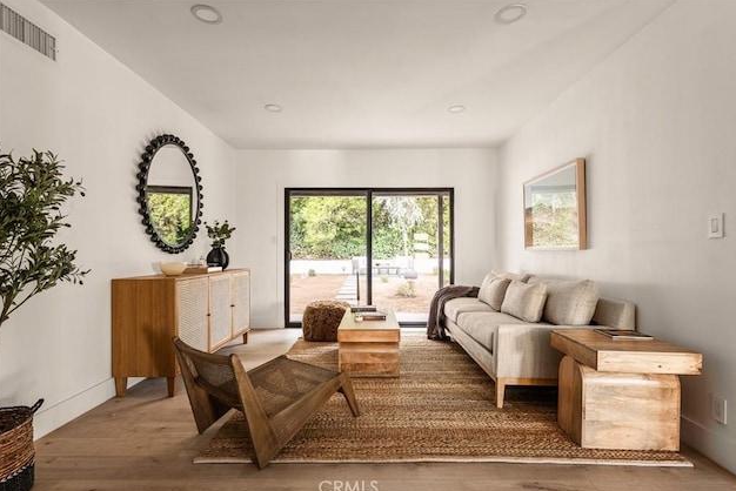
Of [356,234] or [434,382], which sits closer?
[434,382]

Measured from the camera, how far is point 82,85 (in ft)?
8.31

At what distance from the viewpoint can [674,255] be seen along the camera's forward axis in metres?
2.15

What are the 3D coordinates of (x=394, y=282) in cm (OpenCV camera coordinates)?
(38, 53, 535)

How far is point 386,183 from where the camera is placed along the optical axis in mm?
5289

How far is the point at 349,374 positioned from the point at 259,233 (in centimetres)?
284

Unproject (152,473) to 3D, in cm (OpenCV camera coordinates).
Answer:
(-105, 111, 184)

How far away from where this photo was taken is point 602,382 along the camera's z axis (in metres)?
1.96

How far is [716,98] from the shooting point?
1896mm

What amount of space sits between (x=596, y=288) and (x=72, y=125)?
3.67 m

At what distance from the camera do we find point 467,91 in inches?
131

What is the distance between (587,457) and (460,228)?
11.9 feet

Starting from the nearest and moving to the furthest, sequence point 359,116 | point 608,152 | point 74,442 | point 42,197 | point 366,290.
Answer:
point 42,197, point 74,442, point 608,152, point 359,116, point 366,290

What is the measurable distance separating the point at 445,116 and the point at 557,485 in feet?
10.9

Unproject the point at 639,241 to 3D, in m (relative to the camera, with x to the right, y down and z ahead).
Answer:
(1.76, -0.03, 2.45)

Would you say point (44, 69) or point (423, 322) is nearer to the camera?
point (44, 69)

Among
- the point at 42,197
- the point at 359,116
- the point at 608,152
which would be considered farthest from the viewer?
the point at 359,116

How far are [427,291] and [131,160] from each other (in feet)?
12.6

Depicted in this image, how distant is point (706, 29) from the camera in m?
1.95

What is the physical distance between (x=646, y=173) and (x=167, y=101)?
3909mm

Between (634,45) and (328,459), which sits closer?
(328,459)

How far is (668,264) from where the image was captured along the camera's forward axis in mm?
2197

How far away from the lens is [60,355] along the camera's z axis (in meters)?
2.32
